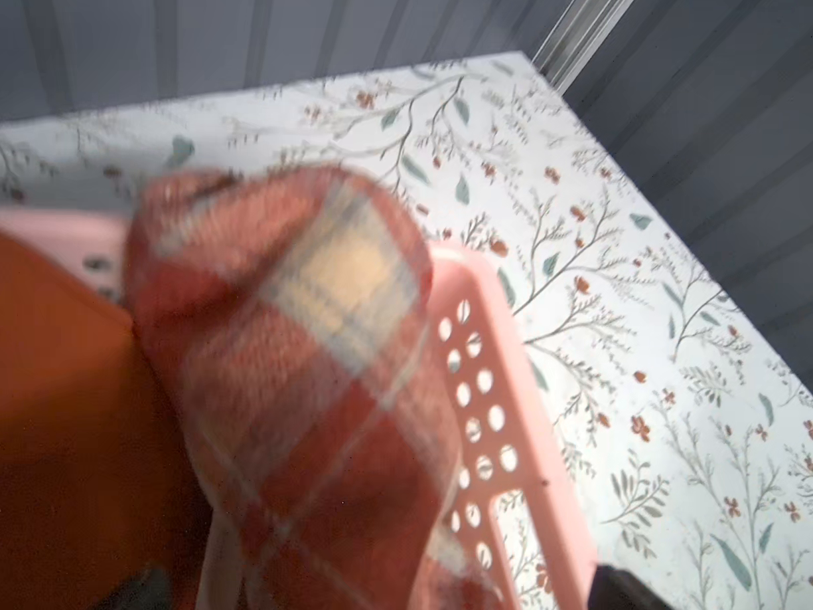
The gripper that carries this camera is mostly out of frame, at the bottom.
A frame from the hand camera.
1. distance gripper fingertips→the perforated pink plastic basket at <468, 267>?
(1) 10.9 inches (2) 5.0 inches (3) 2.3 inches
(2)
2. Moving forward 2.7 inches along where it's aimed, does the hand stay short of the woolly plaid skirt at <309, 385>?
(1) Yes (2) No
(2)
3. how much left or right till im lined up with the woolly plaid skirt at <309, 385>
Left by 0.6 inches.
